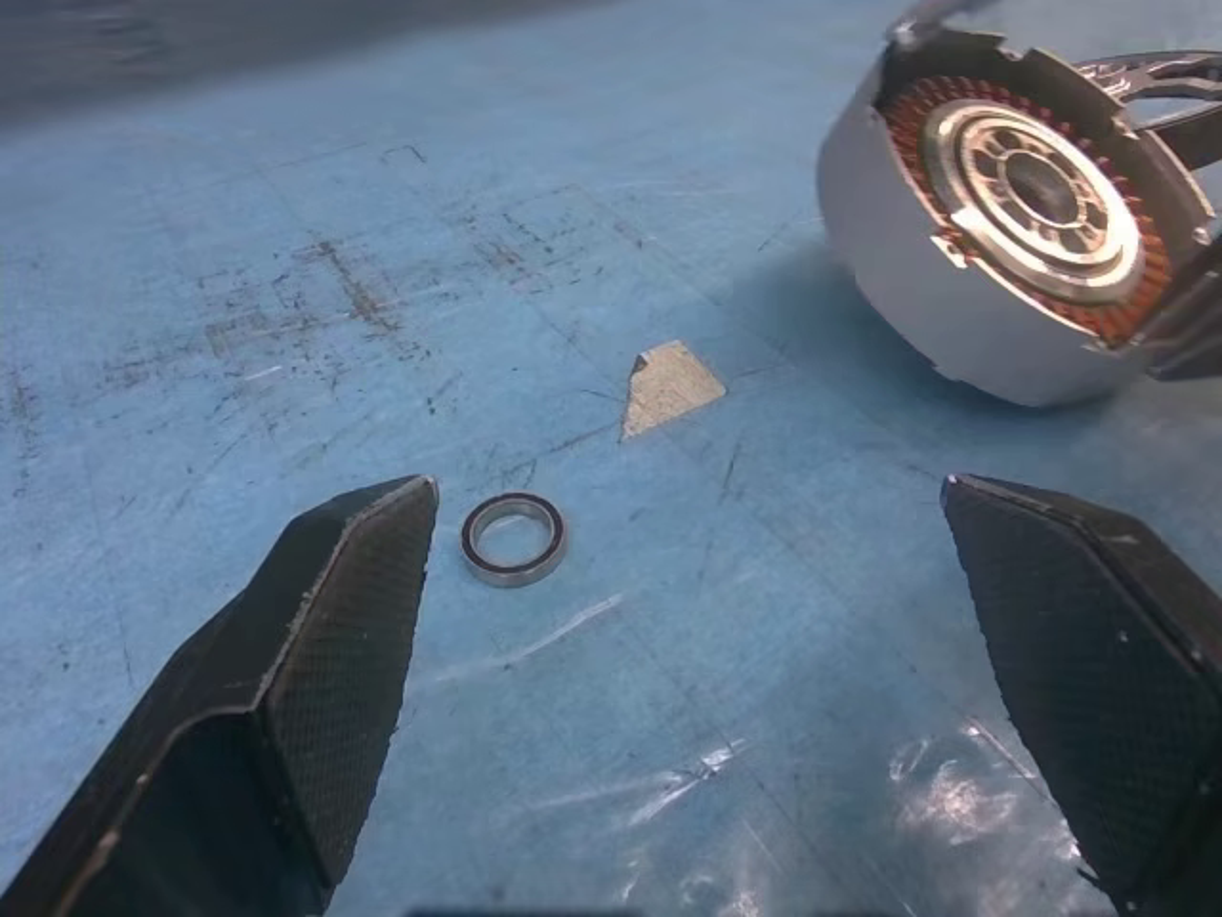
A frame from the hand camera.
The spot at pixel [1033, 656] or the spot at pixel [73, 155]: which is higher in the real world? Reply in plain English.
It's the spot at pixel [1033, 656].

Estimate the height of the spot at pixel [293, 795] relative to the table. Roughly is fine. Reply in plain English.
Its height is 0.05m.

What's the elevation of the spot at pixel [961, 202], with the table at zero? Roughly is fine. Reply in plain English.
Its height is 0.04m.

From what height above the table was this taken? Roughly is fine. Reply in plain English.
The camera is at 0.12m.

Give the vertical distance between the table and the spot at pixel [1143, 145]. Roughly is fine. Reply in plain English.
Its height is 0.04m.

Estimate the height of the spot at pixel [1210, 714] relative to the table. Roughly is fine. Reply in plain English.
Its height is 0.06m.

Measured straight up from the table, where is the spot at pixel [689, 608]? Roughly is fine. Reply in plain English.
It's 0.00m up.

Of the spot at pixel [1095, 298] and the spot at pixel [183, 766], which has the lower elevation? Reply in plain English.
The spot at pixel [1095, 298] is lower.

